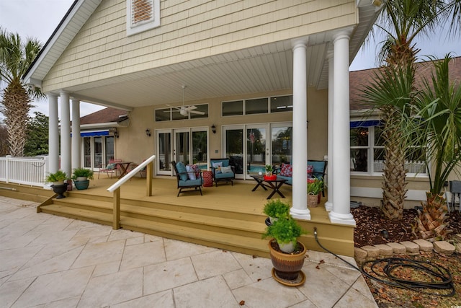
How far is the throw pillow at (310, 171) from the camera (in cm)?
522.7
